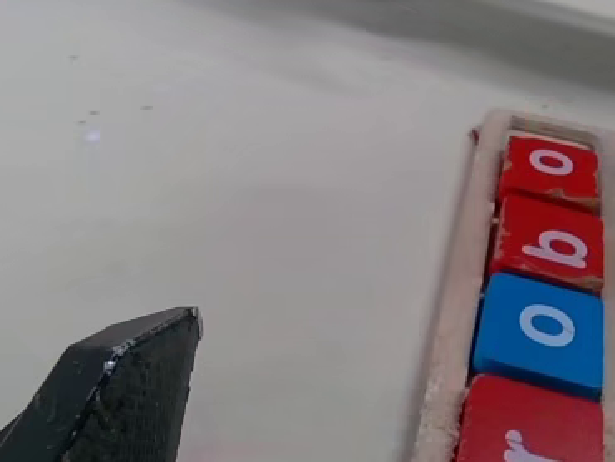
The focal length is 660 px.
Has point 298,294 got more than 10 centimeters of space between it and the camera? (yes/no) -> yes
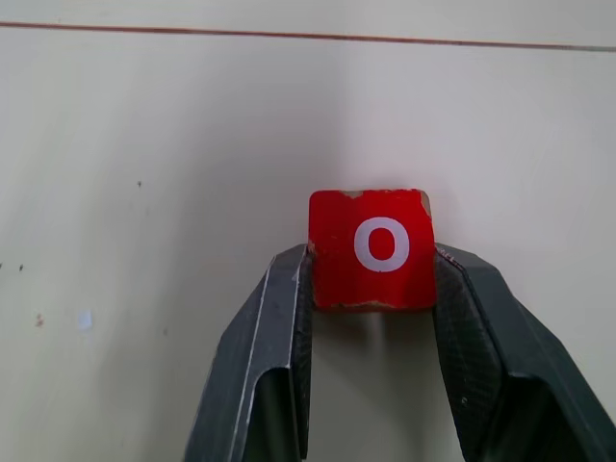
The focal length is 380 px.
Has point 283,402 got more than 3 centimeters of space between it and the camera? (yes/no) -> yes
